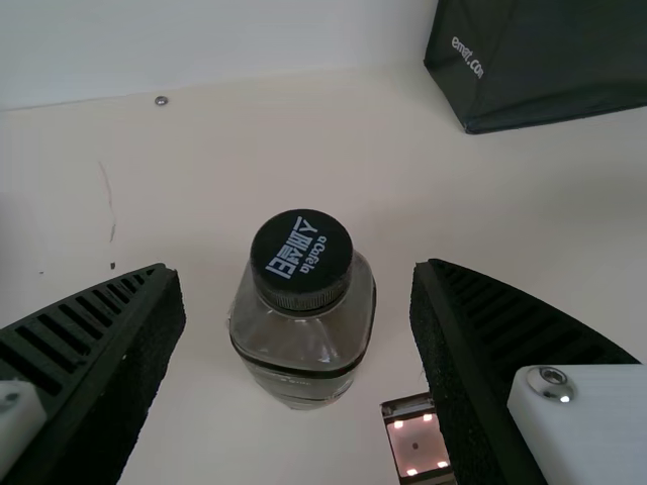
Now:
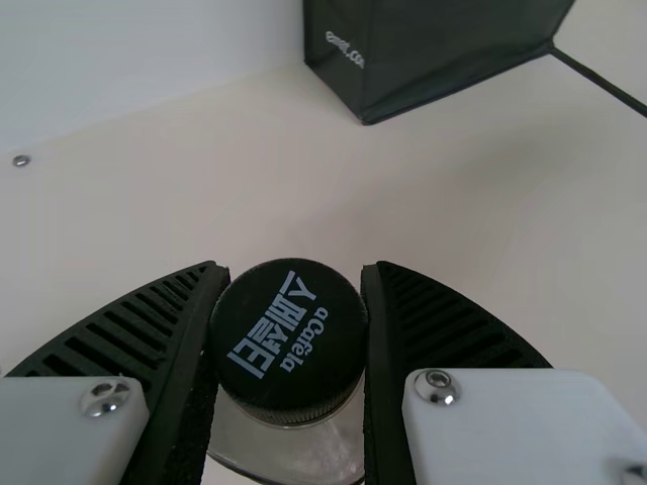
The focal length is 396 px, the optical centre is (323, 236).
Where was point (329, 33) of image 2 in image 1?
[455, 39]
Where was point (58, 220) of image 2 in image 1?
[179, 156]
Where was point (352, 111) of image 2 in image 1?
[458, 118]
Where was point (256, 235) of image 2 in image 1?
[342, 210]
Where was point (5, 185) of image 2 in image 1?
[145, 118]
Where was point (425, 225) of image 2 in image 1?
[504, 240]
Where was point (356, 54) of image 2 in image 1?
[477, 63]
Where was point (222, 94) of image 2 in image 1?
[340, 78]
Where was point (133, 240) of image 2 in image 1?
[237, 188]
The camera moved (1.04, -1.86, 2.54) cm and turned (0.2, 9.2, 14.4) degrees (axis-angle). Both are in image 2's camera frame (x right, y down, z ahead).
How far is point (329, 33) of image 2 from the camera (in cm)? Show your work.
Same point in image 1: (455, 39)
Lens distortion: small
Without the rotation = (455, 39) rotated by (-0.2, -9.2, -14.4) degrees = (337, 28)
Disparity in x = 337 - 329 = 8 px, too small to triangulate
Depth by eye: about 40.7 cm
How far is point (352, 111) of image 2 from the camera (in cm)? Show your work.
Same point in image 1: (458, 118)
Lens distortion: small
Without the rotation = (458, 118) rotated by (-0.2, -9.2, -14.4) degrees = (359, 102)
Disparity in y = 102 - 111 = -9 px, too small to triangulate
Depth by eye: about 42.0 cm
